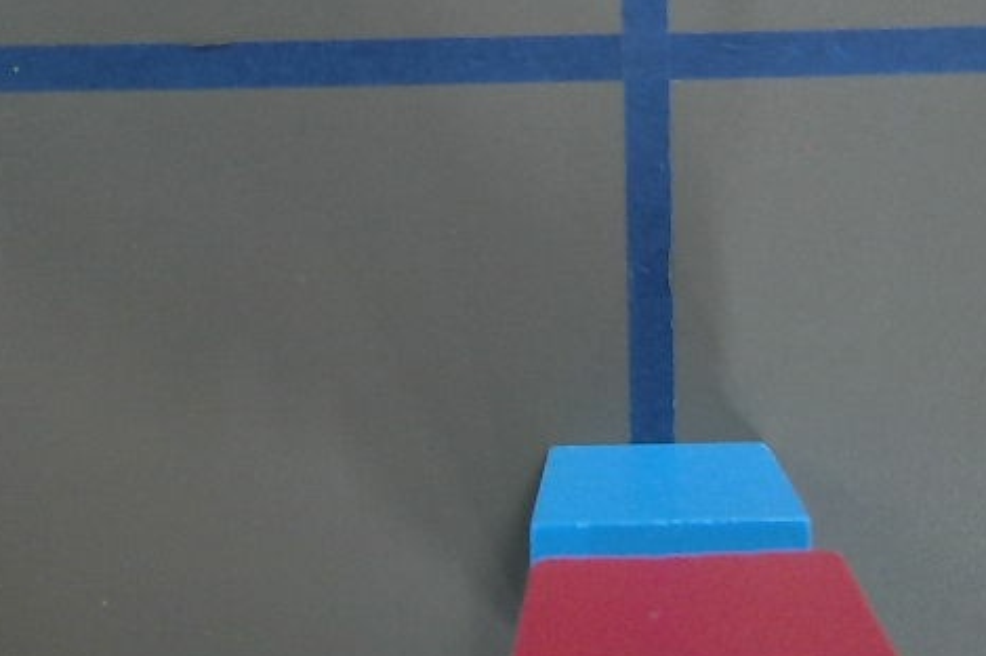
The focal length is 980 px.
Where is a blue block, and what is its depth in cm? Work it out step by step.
Pixel: (671, 499)
Edge pixels: (535, 507), (796, 492)
Size in pixels = sqrt((796 - 535)^2 + (507 - 492)^2) = 261 px
True size ≈ 4.8 cm
Distance from the camera = focal length * true size / size in pixels = 980 * 4.8 / 261 = 18.0 cm
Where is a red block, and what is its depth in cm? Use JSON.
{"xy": [709, 640], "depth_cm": 14.1}
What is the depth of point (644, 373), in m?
0.216
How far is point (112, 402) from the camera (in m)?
0.216
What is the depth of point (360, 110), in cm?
21.3
